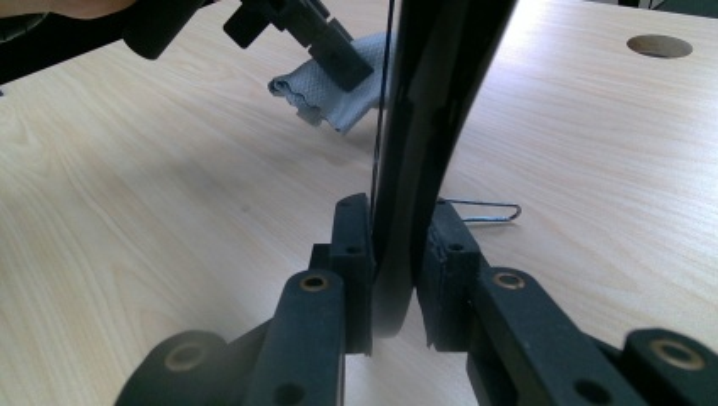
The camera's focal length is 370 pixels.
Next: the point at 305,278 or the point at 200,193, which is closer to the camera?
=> It looks like the point at 305,278 is nearer.
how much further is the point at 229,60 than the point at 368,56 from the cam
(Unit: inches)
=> The point at 229,60 is farther by 6.5 in.
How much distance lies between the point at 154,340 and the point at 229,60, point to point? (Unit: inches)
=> It comes to 12.7 in.
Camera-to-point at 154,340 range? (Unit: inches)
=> It's about 7.3 in away.
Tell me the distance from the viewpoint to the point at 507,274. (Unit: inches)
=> Looks like 2.9 in.
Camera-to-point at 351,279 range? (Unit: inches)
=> Depth: 3.1 in.
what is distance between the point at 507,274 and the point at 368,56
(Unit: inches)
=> About 8.0 in apart.
